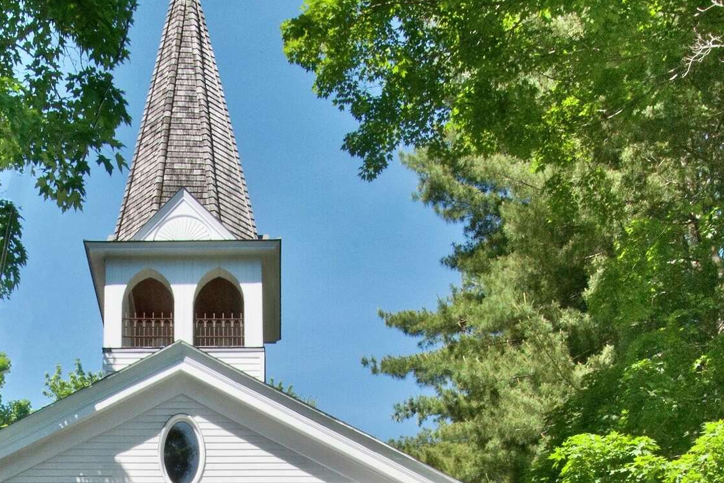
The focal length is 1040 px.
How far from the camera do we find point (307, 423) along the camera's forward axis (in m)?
13.2

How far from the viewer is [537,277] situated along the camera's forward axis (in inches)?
1026

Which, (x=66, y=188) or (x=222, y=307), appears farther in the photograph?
(x=222, y=307)

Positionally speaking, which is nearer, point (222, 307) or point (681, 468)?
point (681, 468)

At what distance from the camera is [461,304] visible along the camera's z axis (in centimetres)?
2811

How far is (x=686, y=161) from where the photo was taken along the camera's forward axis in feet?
65.8

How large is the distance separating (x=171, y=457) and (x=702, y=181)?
11.2m

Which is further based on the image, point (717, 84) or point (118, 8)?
point (717, 84)

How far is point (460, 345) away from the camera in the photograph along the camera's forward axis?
1070 inches

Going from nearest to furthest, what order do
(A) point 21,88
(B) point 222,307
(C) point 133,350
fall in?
1. (A) point 21,88
2. (C) point 133,350
3. (B) point 222,307

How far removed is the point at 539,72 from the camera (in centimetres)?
1598

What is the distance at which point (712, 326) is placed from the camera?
17153mm

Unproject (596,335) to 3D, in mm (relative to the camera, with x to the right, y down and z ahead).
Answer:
(5543, 2222, 24657)

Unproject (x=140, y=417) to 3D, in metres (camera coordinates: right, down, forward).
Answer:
(-2.86, 2.28, 13.43)

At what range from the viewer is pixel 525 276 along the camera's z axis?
2593 centimetres

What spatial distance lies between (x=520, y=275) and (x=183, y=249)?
11580 mm

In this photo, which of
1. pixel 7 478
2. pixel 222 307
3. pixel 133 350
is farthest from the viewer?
pixel 222 307

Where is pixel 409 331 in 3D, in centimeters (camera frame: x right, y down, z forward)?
(136, 256, 2966)

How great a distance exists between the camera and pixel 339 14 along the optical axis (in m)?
14.4

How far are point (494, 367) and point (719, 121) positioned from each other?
385 inches

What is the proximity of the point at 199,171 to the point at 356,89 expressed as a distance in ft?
12.9

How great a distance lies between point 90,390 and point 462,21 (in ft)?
22.4

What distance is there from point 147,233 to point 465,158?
13.2m
